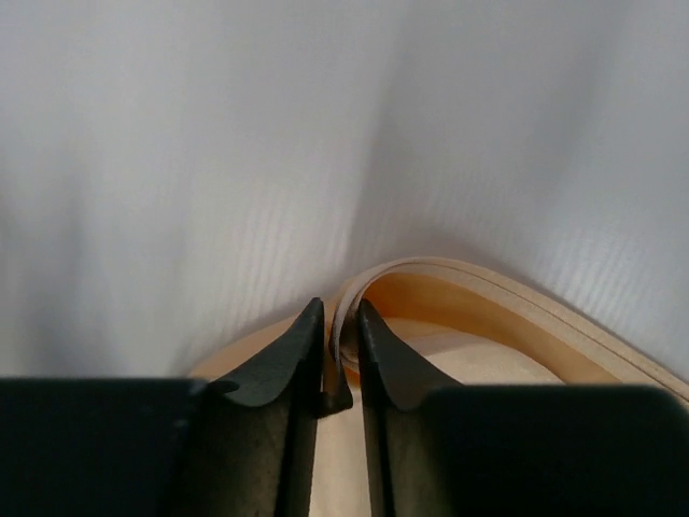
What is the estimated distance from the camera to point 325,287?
7.52 inches

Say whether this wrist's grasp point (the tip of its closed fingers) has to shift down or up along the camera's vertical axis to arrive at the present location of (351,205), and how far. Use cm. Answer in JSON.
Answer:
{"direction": "up", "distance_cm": 4.0}

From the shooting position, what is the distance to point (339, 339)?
139 mm

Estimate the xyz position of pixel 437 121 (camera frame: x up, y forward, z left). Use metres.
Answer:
(0.053, 0.163, -0.035)

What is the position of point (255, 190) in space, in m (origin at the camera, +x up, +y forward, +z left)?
(0.030, 0.189, 0.041)

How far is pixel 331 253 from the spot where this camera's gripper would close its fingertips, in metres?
0.043

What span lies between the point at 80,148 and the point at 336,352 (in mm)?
173

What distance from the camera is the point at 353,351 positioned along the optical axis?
0.458 ft

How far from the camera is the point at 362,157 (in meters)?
0.174

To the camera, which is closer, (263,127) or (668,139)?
(668,139)

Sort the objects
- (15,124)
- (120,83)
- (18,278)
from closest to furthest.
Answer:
1. (120,83)
2. (15,124)
3. (18,278)

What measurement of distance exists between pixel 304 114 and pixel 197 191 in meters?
0.063

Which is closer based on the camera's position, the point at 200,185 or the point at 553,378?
the point at 553,378

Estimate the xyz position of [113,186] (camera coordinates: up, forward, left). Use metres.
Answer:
(0.035, 0.208, 0.116)

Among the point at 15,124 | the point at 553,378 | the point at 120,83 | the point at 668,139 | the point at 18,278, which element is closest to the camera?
the point at 668,139

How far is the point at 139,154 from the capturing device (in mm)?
200

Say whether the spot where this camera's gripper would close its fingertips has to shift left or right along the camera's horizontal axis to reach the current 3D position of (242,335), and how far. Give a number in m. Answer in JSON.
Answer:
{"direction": "left", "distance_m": 0.048}

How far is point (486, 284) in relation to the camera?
0.168m

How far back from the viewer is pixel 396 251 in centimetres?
17.9

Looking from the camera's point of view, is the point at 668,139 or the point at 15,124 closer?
the point at 668,139

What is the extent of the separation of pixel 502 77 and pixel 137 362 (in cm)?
22.6

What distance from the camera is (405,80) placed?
16.3 centimetres

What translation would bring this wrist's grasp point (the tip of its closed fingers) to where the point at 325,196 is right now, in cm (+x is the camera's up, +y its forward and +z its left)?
(4.4, 3.2, 0.6)

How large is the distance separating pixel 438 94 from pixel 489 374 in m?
0.110

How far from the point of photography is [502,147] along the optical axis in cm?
15.9

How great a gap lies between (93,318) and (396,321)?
17.3 centimetres

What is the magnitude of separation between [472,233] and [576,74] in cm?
6.6
